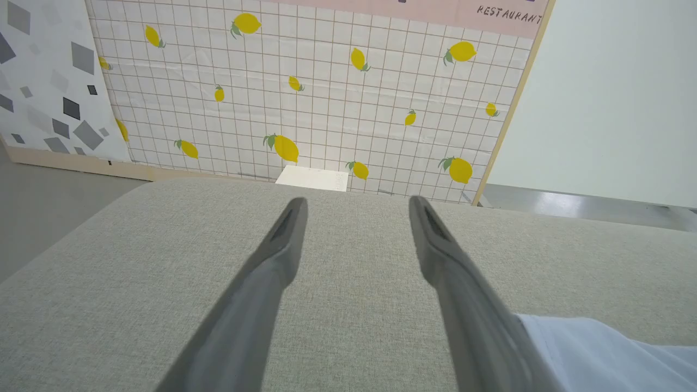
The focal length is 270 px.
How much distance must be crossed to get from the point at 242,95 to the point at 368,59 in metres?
0.399

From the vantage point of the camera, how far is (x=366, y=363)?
0.189 meters

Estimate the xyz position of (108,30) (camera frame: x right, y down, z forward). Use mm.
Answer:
(-691, -452, 735)

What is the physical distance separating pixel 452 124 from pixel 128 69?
40.06 inches

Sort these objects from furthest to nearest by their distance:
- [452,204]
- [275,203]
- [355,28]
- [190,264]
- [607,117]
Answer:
[607,117] > [355,28] > [452,204] > [275,203] > [190,264]

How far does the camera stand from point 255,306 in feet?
0.226

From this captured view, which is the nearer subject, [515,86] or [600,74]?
[515,86]

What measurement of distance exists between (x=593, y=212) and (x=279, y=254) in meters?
1.575

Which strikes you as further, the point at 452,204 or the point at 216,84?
the point at 216,84

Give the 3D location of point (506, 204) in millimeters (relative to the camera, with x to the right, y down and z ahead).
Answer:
(707, 82, 1162)

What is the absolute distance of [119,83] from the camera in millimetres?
816

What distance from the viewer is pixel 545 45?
2.782 ft

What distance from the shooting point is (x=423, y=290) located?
249 mm

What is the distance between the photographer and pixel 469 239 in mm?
327

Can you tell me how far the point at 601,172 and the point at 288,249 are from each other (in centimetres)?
146.5

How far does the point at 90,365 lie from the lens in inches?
6.67

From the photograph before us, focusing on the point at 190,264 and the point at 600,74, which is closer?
the point at 190,264

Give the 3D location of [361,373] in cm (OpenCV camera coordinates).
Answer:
(1.1, 13.2, 18.3)

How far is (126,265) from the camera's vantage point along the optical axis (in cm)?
24.9

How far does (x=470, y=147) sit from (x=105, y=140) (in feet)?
4.174

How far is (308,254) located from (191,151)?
849mm

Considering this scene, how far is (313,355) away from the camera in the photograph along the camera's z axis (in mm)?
191

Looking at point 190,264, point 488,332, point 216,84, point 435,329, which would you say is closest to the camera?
point 488,332
